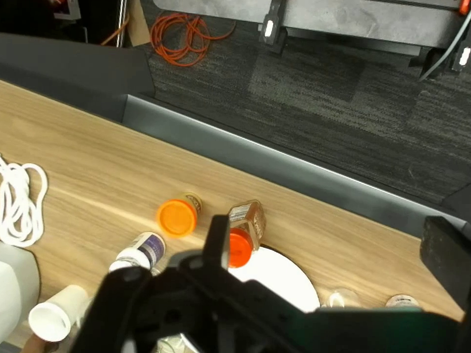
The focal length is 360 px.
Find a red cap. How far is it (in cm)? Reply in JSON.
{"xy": [241, 243], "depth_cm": 39.0}
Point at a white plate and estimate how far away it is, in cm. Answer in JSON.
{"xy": [269, 267], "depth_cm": 49.6}
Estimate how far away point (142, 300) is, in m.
0.098
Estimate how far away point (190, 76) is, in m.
1.551
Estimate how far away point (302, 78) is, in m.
1.475
